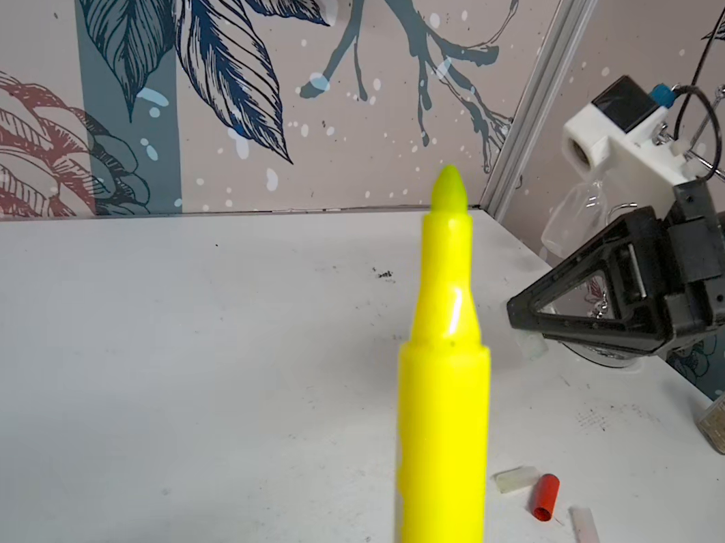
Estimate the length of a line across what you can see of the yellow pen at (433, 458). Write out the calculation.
Actual size: about 1.3 cm
Edges: (397, 457), (486, 460)
Size in pixels = sqrt((486 - 397)^2 + (460 - 457)^2) = 89 px
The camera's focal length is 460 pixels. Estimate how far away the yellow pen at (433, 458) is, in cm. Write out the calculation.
Depth = focal length * actual size / size in pixels = 460 * 1.3 / 89 = 6.7 cm
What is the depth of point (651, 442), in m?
0.518
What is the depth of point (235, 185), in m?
0.592
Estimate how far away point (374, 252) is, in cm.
61.8
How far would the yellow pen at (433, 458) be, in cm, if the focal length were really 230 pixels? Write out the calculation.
Depth = focal length * actual size / size in pixels = 230 * 1.3 / 89 = 3.4 cm
